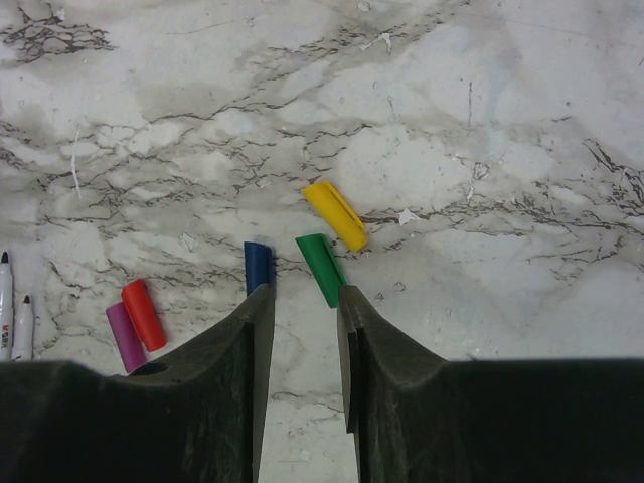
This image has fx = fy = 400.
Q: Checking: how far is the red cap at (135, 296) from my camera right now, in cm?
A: About 22.3 cm.
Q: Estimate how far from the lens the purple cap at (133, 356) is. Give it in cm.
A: About 23.0 cm.
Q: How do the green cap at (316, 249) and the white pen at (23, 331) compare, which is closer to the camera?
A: The green cap.
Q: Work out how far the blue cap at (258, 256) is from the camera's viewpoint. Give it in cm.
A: About 21.1 cm.
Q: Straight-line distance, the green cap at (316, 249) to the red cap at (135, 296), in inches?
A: About 4.2 in.
